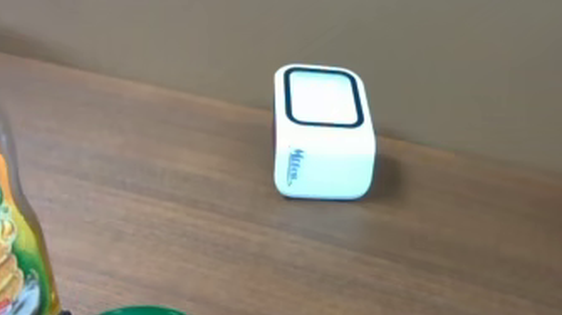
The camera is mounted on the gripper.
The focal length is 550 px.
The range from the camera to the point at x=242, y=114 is 65 cm.
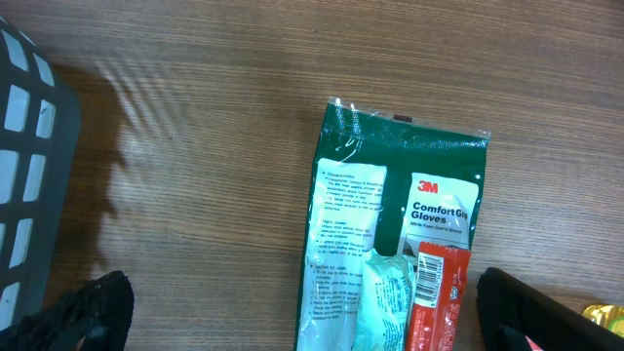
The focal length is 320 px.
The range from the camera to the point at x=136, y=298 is 23 cm.
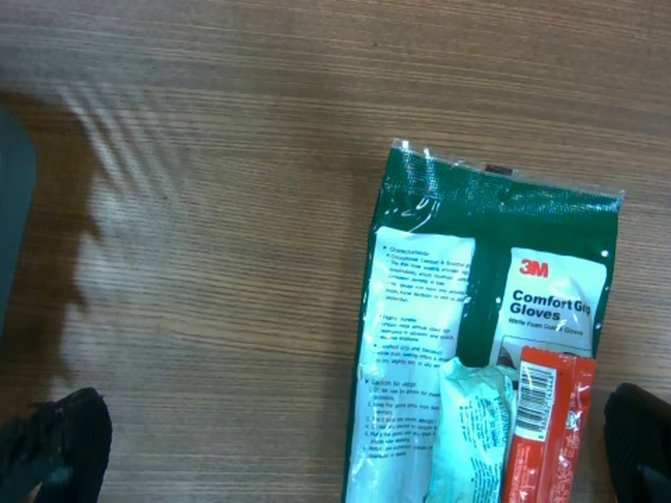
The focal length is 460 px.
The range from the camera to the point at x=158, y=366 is 24 cm.
